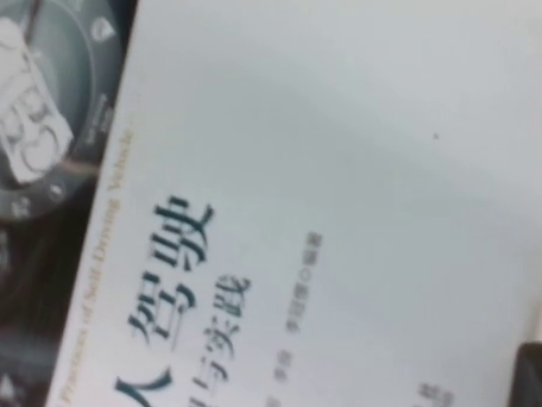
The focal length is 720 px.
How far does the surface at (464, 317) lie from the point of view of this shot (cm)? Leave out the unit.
12.4
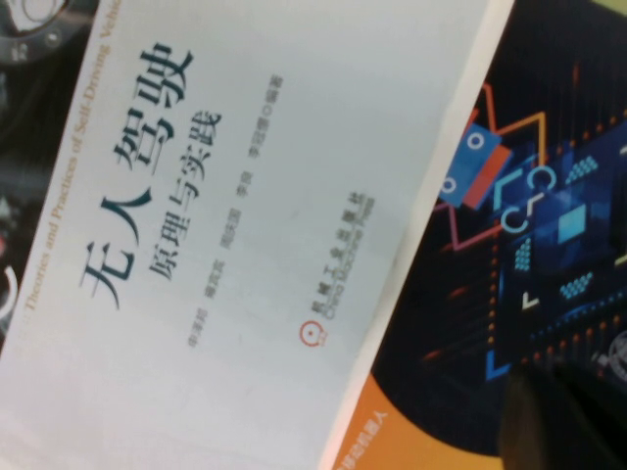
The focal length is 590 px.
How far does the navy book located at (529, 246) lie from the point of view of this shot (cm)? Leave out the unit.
14.8
